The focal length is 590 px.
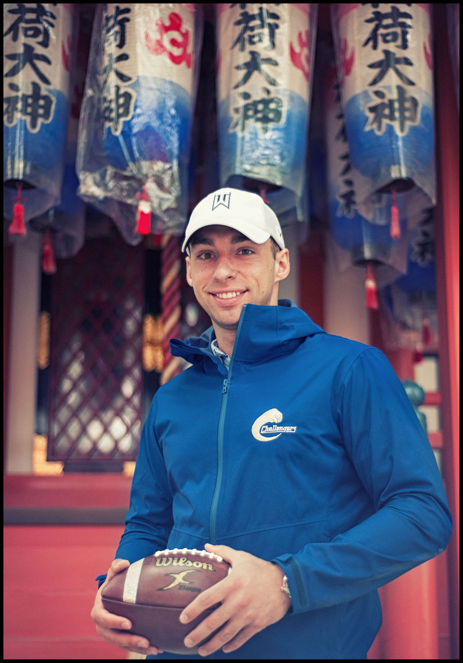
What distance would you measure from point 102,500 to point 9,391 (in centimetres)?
115

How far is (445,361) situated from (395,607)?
1.23 meters

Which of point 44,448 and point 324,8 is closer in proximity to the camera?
point 324,8

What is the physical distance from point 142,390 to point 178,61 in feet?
7.37

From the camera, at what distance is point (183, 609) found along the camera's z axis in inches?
46.0

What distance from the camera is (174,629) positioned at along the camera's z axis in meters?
1.19

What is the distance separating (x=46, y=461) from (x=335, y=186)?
2.62m

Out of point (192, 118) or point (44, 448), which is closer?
point (192, 118)

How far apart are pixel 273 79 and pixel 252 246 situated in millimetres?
1365

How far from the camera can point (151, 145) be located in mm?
2480

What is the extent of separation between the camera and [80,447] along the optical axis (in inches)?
159

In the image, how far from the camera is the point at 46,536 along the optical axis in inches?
120

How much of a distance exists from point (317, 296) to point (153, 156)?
2.21 metres

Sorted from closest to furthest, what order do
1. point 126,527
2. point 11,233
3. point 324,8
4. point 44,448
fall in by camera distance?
point 126,527, point 11,233, point 324,8, point 44,448

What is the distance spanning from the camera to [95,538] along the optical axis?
119 inches

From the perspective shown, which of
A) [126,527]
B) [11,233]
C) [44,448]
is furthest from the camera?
[44,448]

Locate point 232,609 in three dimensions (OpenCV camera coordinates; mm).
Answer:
(1, 527, 1111)

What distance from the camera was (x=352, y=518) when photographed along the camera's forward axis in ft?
4.36

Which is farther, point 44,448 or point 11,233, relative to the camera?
point 44,448

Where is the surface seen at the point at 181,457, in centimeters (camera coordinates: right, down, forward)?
(-12, 31, 145)

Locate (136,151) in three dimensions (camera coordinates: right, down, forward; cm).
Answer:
(-40, -76, 246)

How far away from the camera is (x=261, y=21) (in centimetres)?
263

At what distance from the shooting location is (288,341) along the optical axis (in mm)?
1480
